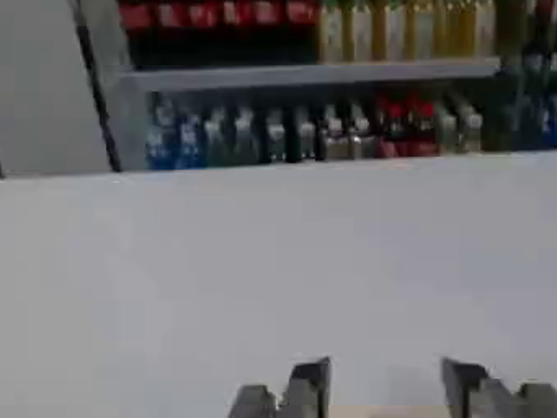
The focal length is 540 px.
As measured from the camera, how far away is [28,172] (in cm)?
203.7

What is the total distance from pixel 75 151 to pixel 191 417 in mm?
1849

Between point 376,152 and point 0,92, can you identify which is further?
point 0,92

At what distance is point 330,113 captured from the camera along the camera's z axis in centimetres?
141.5

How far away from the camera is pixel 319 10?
1.24m

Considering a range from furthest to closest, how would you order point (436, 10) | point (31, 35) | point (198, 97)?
1. point (31, 35)
2. point (198, 97)
3. point (436, 10)

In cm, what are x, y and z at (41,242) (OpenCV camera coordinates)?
(-19.4, 2.9, 48.0)

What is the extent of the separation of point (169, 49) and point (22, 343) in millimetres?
1033

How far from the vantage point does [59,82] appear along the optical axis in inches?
74.48

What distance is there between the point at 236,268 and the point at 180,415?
142mm

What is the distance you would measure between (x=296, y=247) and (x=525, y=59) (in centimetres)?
98.1

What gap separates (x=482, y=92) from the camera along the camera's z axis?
1.40m

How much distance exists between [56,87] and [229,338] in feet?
5.77

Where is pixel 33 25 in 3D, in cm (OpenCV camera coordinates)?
(-74.2, -56.2, 181.5)

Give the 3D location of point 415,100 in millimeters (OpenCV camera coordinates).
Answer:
(358, -282, 1382)

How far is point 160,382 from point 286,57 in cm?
105.7

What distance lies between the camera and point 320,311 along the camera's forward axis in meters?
0.36

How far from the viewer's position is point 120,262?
44.3 centimetres

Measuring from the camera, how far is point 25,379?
33.3cm

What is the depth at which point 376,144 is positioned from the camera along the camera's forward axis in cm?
134.6

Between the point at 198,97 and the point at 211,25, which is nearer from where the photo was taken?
the point at 211,25

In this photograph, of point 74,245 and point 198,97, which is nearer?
point 74,245

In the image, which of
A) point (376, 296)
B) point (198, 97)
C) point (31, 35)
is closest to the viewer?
point (376, 296)
